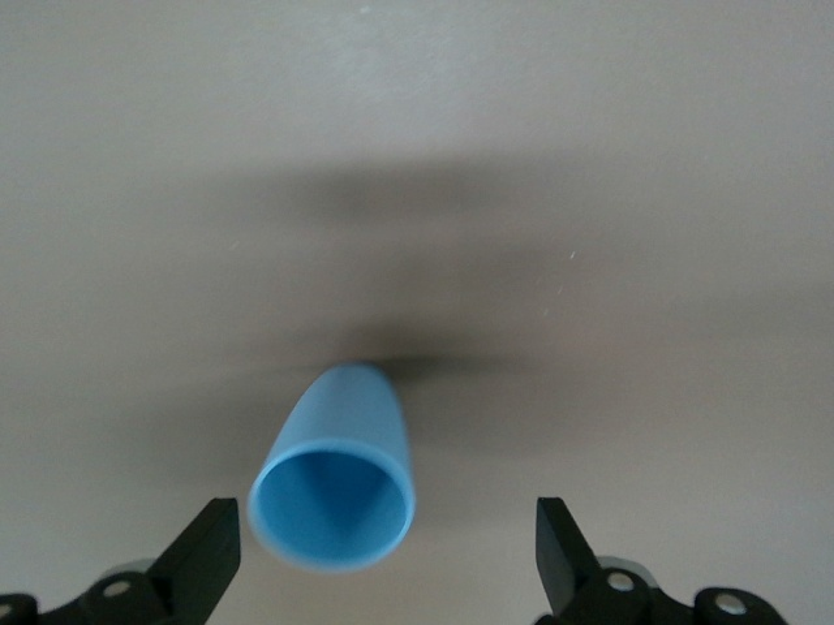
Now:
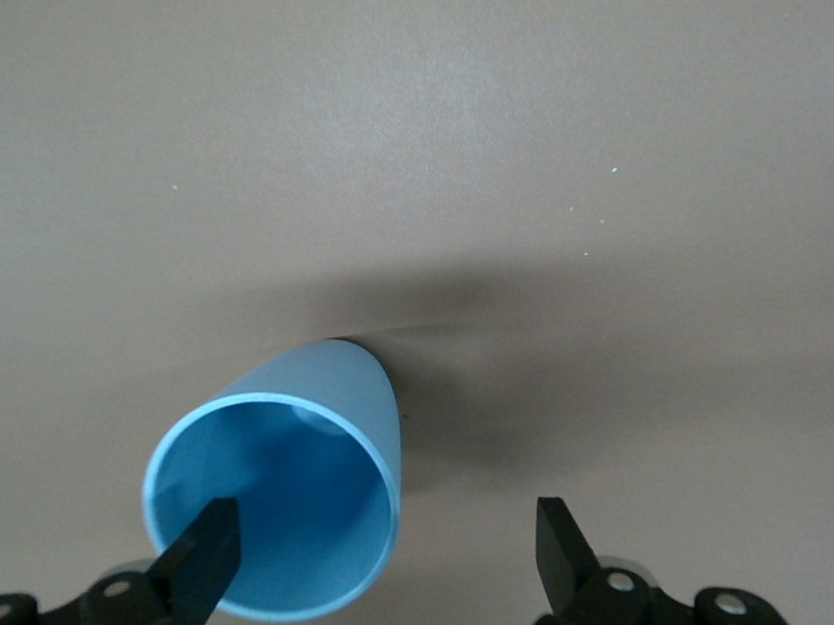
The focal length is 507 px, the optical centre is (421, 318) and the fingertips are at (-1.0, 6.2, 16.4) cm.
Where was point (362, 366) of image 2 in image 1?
[369, 384]
